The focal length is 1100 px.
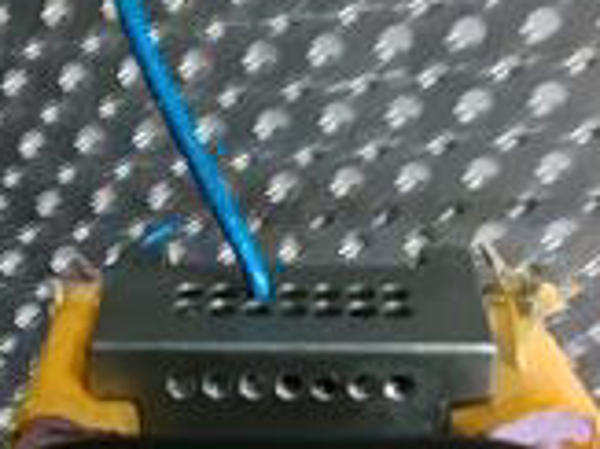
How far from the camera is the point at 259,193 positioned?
0.364m

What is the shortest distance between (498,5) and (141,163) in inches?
5.06

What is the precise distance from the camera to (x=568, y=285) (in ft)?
1.133

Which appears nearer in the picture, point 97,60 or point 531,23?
point 531,23

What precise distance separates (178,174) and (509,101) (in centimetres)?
11.2

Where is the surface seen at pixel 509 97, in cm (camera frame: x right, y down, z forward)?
(6.2, -3.8, 33.0)

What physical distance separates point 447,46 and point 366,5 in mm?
27

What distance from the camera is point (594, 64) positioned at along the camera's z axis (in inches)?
12.64

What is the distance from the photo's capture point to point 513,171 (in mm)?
338

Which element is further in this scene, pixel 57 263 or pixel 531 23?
pixel 57 263

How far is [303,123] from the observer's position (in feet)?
1.153

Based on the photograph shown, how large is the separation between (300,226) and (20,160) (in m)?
0.102

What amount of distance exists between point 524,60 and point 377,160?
0.055 metres

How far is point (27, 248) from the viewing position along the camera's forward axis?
0.397 meters

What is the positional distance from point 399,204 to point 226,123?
62 millimetres

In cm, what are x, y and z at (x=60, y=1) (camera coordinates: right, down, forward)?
(-7.7, -7.2, 36.2)

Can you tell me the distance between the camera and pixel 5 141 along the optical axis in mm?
385

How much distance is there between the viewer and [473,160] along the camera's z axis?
0.340 m

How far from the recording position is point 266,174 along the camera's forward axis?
36.1cm

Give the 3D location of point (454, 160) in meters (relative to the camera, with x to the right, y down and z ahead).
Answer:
(0.048, -0.020, 0.342)
